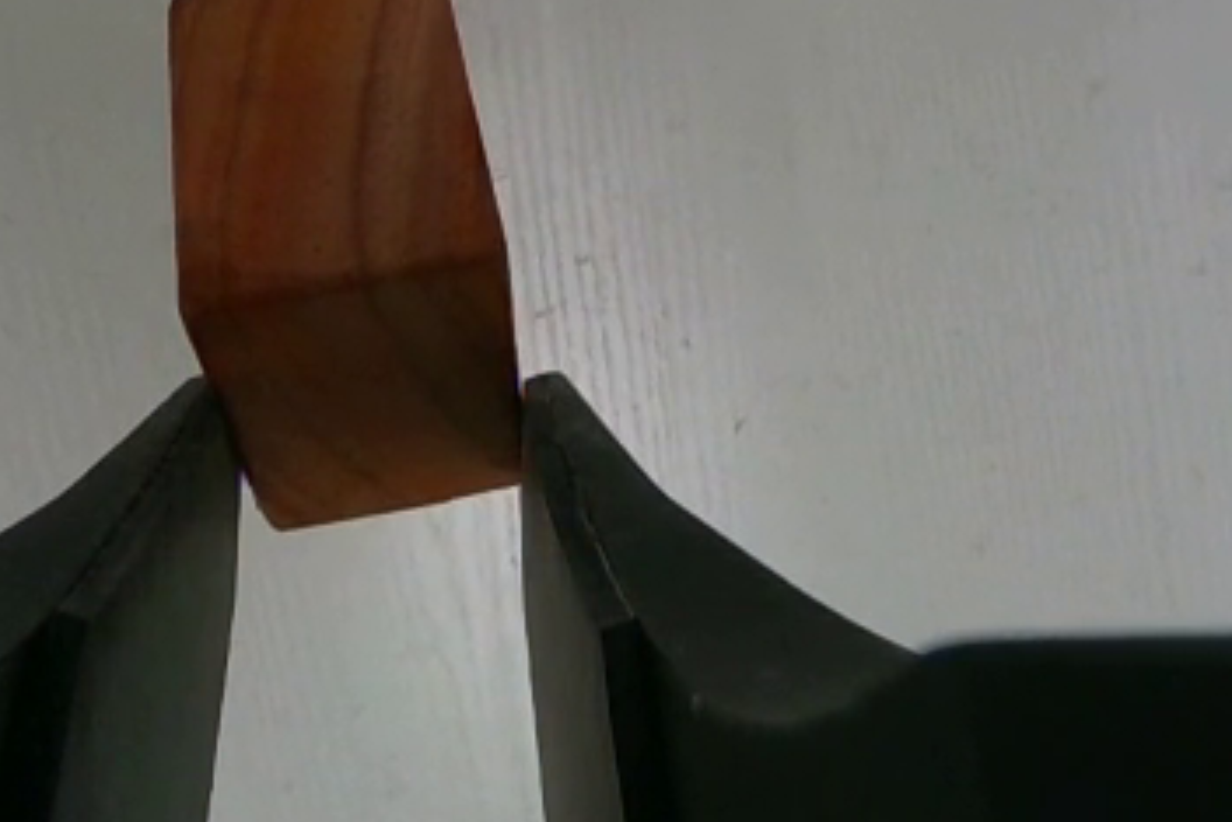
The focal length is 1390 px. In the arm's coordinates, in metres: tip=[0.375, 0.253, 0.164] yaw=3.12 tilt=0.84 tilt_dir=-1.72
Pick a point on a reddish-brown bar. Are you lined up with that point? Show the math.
Reddish-brown bar: pixel (341, 257)
Where the gripper would land, going straight down: (382, 408)
Gap right in the image ≈ -0.005 m
Gap up in the image ≈ 0.018 m
Image right, in the arm's axes = (cos(yaw), sin(yaw)) = (cos(3.12), sin(3.12)) = (-1.000, 0.022)
Image up, in the arm's axes = (-sin(yaw), cos(yaw)) = (-0.022, -1.000)
Move = gap right × image right + gap up × image up = -0.005 × (-1.000, 0.022) + 0.018 × (-0.022, -1.000) = (0.005, -0.018) m
Goal = tip + move = (0.375, 0.253) + (0.005, -0.018) = (0.380, 0.235) m
Length of the move = √(0.005² + (-0.018)²) = 0.019 m
Lined up (within 0.02 m)? 0.019 < 0.02, so yes
